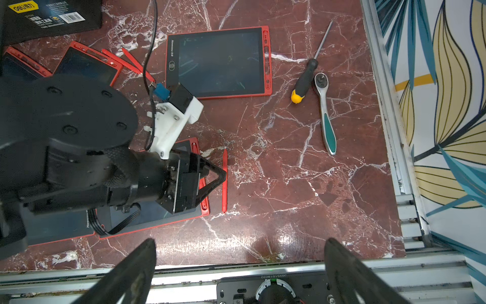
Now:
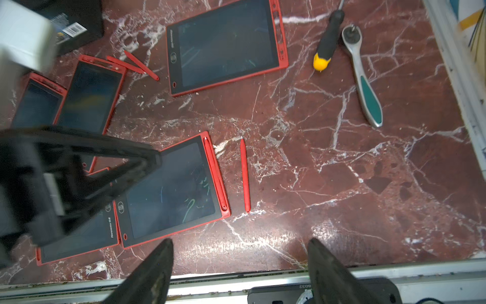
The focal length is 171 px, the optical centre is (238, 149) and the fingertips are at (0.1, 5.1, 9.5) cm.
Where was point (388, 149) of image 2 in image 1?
[338, 172]
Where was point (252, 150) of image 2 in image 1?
[234, 160]
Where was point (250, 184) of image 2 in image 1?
[229, 188]
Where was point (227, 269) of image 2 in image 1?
[201, 262]
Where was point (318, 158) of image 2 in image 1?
[286, 173]
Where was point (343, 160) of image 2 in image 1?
[305, 177]
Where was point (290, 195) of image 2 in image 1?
[261, 201]
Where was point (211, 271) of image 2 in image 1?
[186, 263]
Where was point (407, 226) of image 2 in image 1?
[344, 232]
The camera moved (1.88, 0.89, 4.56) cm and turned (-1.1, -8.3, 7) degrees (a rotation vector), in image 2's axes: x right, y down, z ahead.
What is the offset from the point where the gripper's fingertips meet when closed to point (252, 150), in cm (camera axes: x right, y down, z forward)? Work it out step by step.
Same point in image 1: (234, 160)
Lens distortion: small
Corrected for the turn = (234, 160) rotated by (1.1, 8.3, -7) degrees = (260, 156)
Disparity in x = 260 − 252 = 8 px, too small to triangulate
Depth ≈ 28.9 cm
Right of the camera = (x − centre x) × depth ÷ focal length = (252 − 238) × 28.9 ÷ 171 = 2.4 cm
Down from the camera = (y − centre y) × depth ÷ focal length = (150 − 149) × 28.9 ÷ 171 = 0.2 cm
From the fingertips = (right, down, depth) − fingertips = (2.4, 0.2, 28.9) − (0.1, 5.1, 9.5) = (2.3, -4.9, 19.4) cm
Is that point where the fingertips would close? no
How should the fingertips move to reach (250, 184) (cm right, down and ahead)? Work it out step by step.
Same point in image 1: (229, 188)
Lens distortion: small
Corrected for the turn = (229, 188) rotated by (1.1, 8.3, -7) degrees = (258, 184)
Disparity in x = 258 − 250 = 8 px, too small to triangulate
Depth ≈ 28.4 cm
Right of the camera ≈ 2.0 cm
Down from the camera ≈ 5.3 cm
From the fingertips = (right, down, depth) − fingertips = (2.0, 5.3, 28.4) − (0.1, 5.1, 9.5) = (1.9, 0.2, 18.9) cm
Is that point where the fingertips would close? no
